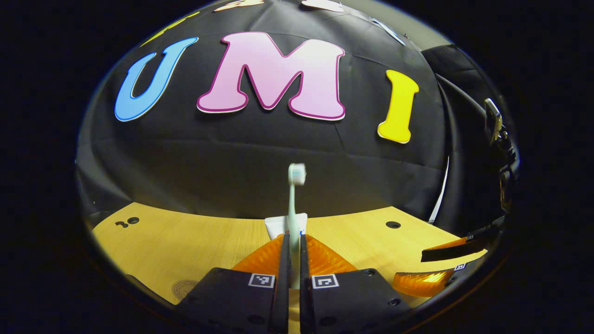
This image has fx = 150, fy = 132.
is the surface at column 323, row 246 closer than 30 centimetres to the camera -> Yes
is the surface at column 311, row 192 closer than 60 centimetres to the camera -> Yes
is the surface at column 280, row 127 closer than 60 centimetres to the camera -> Yes
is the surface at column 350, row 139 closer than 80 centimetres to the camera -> Yes
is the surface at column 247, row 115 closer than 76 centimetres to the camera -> Yes
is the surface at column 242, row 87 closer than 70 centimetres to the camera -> Yes
